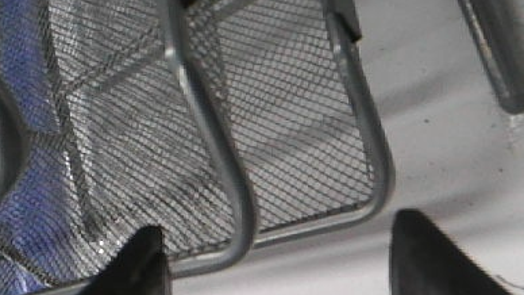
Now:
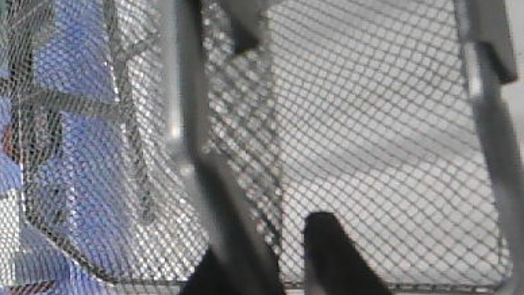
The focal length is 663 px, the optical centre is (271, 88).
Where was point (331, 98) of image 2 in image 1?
[247, 106]
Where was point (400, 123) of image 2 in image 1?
[300, 115]
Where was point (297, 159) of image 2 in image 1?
hidden
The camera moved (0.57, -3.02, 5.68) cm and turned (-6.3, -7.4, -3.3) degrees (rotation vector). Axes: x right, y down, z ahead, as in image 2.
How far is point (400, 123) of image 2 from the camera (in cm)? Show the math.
Same point in image 1: (300, 115)
Lens distortion: small
Corrected for the turn = (300, 115) rotated by (6.3, 7.4, 3.3) degrees = (387, 46)
Parallax in y = 46 − 123 = -77 px
Pixels from centre = 46 − 88 = -42 px
Depth = (focal length × move down − pixels from centre × move ahead) ÷ parallax = (663 × (-3.02) − (-42) × 5.68) ÷ (-77) = (-2002.26 − (-238.56)) ÷ (-77) = -1763.7 ÷ (-77) = 22.9 cm
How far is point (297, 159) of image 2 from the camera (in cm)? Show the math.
Same point in image 1: hidden, so can't triangulate
Estimated depth ≈ 26.6 cm
